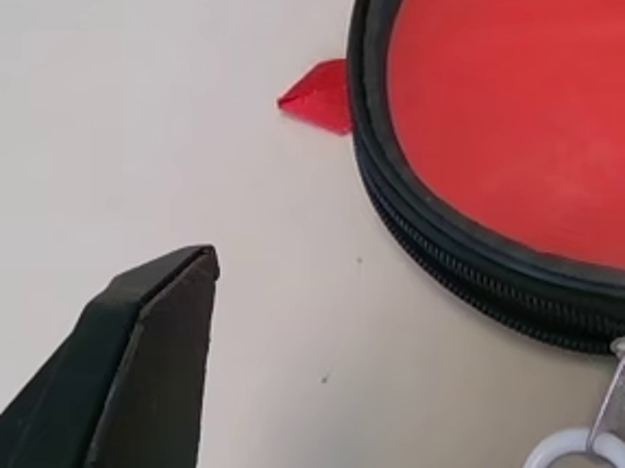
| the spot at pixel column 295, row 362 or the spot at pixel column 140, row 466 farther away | The spot at pixel column 295, row 362. |
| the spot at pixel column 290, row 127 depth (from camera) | 261 millimeters. |
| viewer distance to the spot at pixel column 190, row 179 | 268 millimeters. |
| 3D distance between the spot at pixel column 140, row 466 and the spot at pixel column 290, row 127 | 175 millimeters. |
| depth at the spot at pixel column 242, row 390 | 224 millimeters. |
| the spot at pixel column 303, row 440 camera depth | 209 millimeters. |
